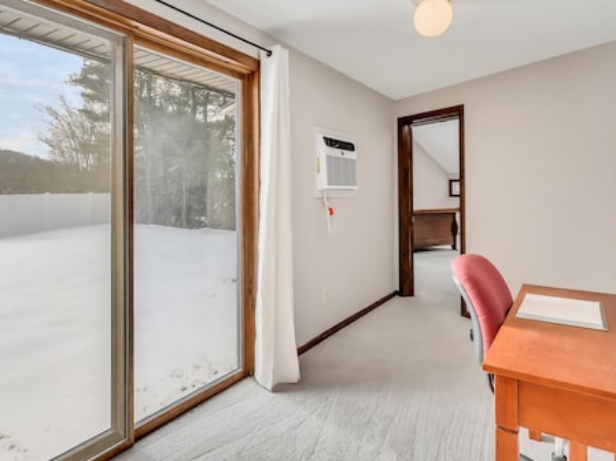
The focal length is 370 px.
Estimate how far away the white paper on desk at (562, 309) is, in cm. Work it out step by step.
Edge pixels: (516, 311), (605, 324)
Physical span ≈ 36.7 cm
Span in pixels = √((605 − 516)² + (324 − 311)²) = 90 px
Depth = focal length × physical span / span in pixels = 370 × 36.7 / 90 = 150.9 cm
